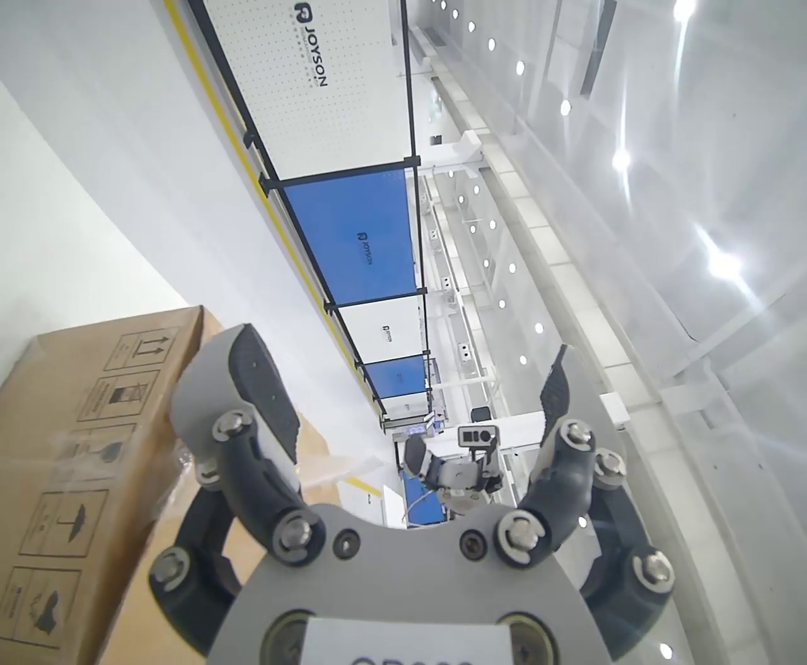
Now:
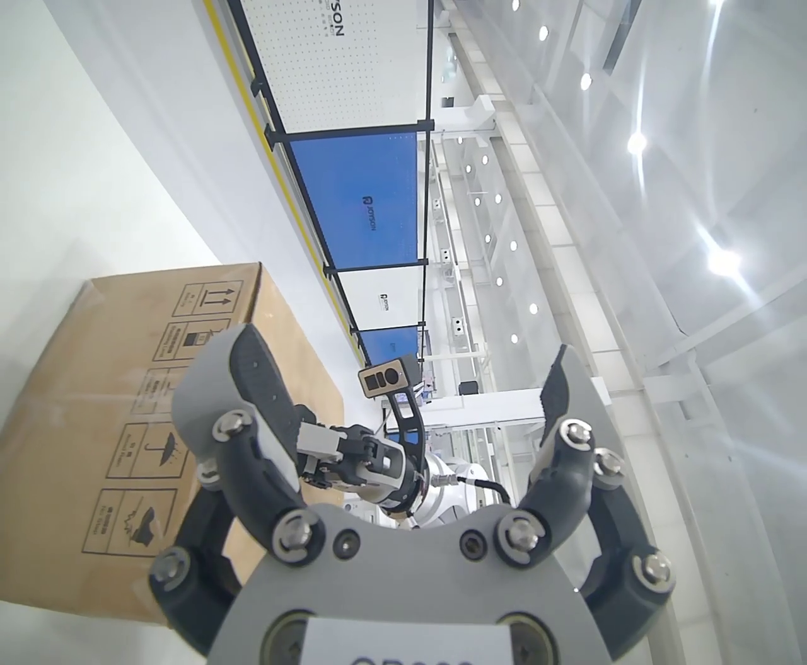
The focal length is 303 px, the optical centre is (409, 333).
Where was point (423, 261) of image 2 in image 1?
[422, 290]
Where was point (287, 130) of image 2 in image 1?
[281, 176]
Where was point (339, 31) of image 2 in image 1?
[322, 82]
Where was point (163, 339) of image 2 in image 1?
[91, 396]
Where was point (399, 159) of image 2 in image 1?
[390, 195]
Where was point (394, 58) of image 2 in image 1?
[376, 103]
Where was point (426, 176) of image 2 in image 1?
[418, 208]
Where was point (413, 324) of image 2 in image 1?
[418, 353]
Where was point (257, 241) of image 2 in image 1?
[256, 286]
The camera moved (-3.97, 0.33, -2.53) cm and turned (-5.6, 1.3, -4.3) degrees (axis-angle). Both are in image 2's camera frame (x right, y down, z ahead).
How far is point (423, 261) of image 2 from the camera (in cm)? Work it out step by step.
Same point in image 1: (422, 290)
Lens distortion: small
With the camera's turn undone = (422, 290) rotated by (5.6, -1.3, 4.3) degrees = (420, 260)
Parallax in x = 420 − 423 = -3 px, too small to triangulate
Depth ≈ 343.8 cm
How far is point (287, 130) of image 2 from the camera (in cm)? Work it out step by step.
Same point in image 1: (281, 176)
Lens distortion: small
With the camera's turn undone = (281, 176) rotated by (5.6, -1.3, 4.3) degrees = (279, 124)
Parallax in x = 279 − 287 = -8 px, too small to triangulate
Depth ≈ 206.4 cm
